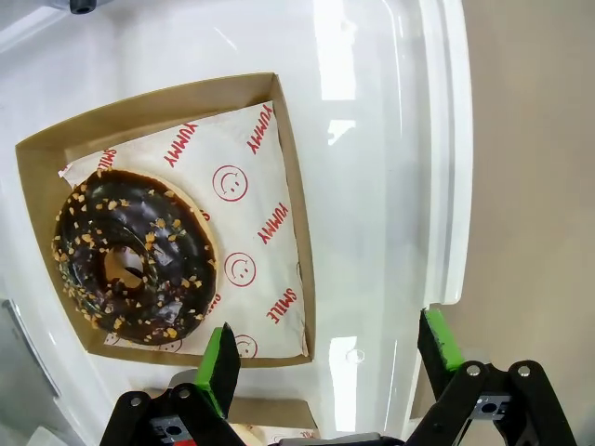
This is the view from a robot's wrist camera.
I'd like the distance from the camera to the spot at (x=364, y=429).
21.4 cm
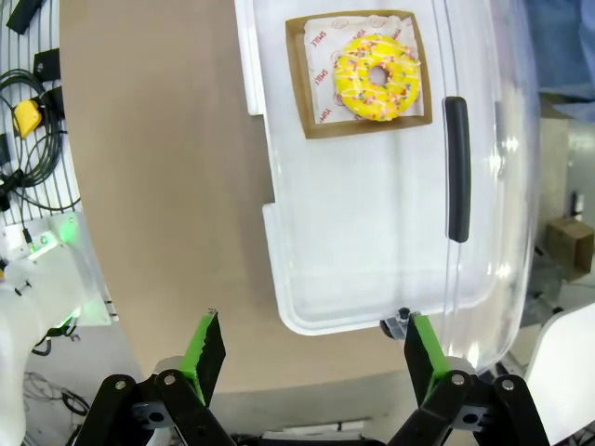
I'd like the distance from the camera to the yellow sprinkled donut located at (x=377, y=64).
31.9 cm
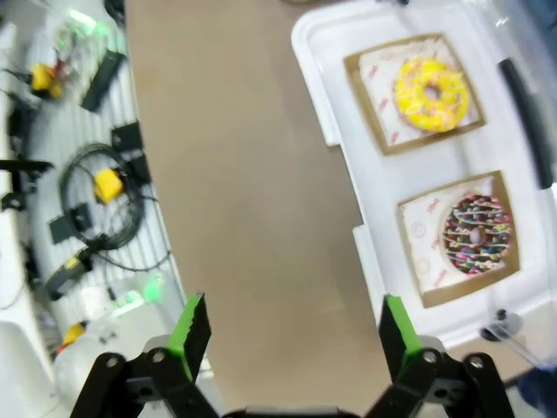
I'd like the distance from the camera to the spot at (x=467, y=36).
32.1 cm
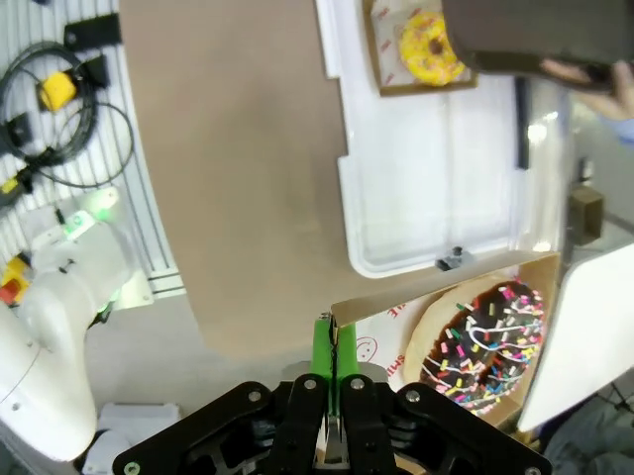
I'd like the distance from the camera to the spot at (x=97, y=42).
44.0 cm
